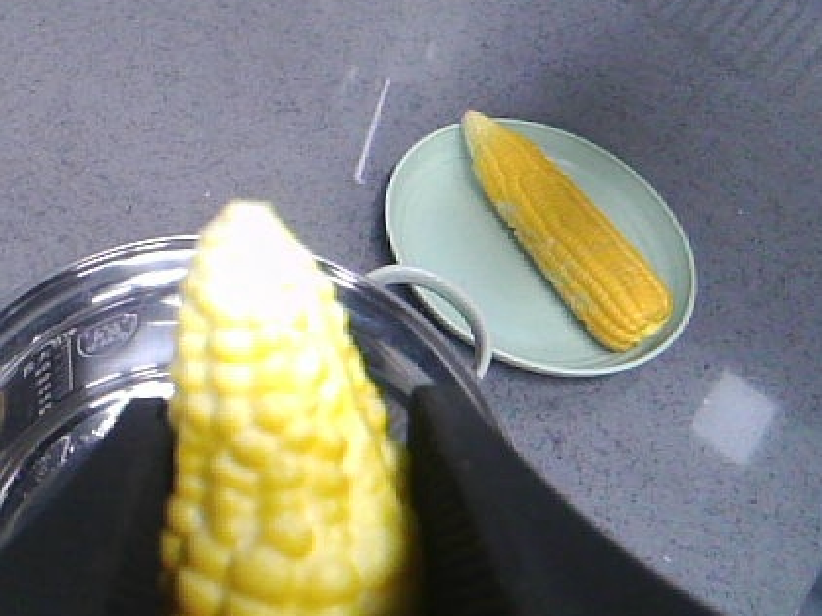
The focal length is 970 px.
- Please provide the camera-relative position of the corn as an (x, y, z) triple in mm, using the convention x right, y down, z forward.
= (179, 37, 570)
